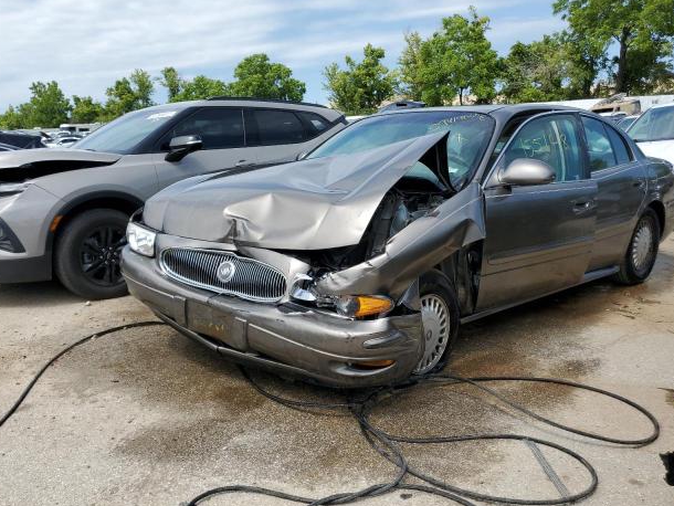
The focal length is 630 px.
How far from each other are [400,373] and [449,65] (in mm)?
41182

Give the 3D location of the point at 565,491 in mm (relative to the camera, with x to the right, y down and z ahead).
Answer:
(967, 1009, 2678)

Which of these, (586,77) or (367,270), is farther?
(586,77)

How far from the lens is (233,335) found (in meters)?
3.21

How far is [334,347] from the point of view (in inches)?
116

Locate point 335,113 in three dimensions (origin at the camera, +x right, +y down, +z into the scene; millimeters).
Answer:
(-19, -1627, 7366)

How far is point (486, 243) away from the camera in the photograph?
13.0ft

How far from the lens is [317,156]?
479 cm

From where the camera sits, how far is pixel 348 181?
3428 millimetres

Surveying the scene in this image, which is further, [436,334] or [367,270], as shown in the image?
[436,334]

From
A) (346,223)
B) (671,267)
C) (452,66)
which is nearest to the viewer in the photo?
(346,223)

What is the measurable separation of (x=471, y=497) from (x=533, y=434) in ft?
2.32

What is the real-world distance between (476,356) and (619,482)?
1.52m

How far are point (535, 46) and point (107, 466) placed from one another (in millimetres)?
48767

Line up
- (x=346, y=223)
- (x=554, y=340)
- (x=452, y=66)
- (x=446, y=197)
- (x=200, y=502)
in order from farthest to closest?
(x=452, y=66) → (x=554, y=340) → (x=446, y=197) → (x=346, y=223) → (x=200, y=502)

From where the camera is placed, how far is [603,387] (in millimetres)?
3766

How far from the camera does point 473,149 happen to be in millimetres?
4111

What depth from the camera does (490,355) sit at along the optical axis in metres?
4.24

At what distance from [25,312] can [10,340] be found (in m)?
0.69

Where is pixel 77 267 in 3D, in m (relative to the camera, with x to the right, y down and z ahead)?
(-2.14, 0.12, 5.22)

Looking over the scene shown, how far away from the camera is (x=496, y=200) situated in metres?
3.98

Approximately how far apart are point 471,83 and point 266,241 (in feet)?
136

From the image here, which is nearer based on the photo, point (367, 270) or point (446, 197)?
point (367, 270)
